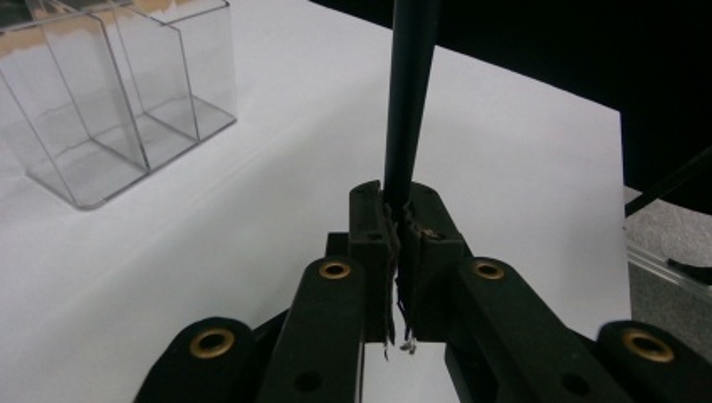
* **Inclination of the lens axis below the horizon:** 45°
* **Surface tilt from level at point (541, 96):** 0°
